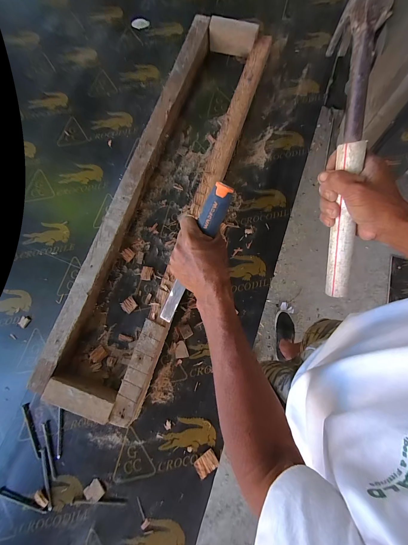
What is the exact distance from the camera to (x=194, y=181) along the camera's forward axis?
54.8cm

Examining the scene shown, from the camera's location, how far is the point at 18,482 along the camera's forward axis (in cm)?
42.9

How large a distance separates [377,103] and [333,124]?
369 mm

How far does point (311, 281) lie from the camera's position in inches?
52.59

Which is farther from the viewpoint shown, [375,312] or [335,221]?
[375,312]

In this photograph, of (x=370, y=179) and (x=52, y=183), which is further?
(x=52, y=183)

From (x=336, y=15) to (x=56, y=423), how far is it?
125.3 cm

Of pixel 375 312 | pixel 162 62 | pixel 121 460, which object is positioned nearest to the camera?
pixel 375 312

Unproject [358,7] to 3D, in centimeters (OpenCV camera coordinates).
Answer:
(16.8, -28.8, 25.5)

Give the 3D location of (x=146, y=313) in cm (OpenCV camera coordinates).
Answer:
(-12.1, 8.5, 49.2)

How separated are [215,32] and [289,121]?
0.29 metres

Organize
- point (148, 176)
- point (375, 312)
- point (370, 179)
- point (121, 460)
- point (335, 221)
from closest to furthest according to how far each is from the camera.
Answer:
1. point (370, 179)
2. point (335, 221)
3. point (375, 312)
4. point (121, 460)
5. point (148, 176)

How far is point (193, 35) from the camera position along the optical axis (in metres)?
0.57

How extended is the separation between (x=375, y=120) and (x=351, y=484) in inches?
63.07

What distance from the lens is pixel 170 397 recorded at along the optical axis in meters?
0.46

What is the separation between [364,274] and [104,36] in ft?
5.07

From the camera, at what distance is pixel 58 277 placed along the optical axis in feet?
1.72

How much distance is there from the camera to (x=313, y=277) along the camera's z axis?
1.34 m

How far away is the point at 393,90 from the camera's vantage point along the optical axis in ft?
3.76

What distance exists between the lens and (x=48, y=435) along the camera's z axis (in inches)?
17.58

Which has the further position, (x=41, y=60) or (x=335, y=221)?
(x=41, y=60)

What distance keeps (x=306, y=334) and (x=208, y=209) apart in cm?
63.7

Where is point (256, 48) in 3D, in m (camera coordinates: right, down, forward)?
(0.131, -0.562, 0.589)
